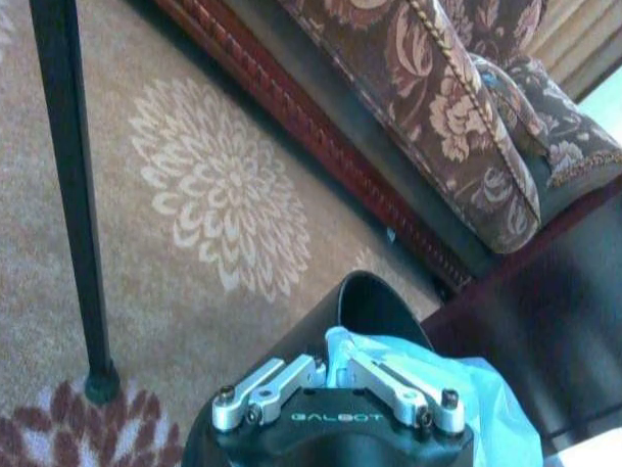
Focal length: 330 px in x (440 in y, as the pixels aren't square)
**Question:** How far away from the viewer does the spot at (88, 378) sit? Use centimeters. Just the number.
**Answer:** 36.2

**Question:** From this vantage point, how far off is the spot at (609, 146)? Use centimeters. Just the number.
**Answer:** 112.9

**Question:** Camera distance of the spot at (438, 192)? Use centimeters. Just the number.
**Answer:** 93.3

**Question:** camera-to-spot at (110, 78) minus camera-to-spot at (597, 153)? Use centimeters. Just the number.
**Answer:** -52.2

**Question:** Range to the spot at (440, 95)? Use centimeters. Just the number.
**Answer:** 77.9

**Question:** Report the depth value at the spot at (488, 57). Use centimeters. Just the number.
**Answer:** 145.7

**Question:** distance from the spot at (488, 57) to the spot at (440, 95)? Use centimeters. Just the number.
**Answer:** 89.3

